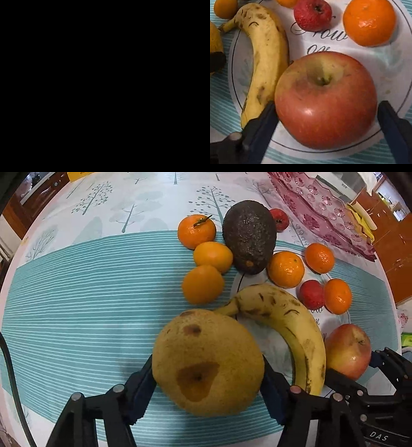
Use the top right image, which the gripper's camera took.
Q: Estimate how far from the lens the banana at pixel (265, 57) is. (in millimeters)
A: About 131 mm.
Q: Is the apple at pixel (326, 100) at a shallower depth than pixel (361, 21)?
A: Yep.
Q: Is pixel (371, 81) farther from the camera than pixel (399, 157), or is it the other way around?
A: Pixel (371, 81).
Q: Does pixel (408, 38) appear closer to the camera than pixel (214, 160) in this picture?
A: Nope.
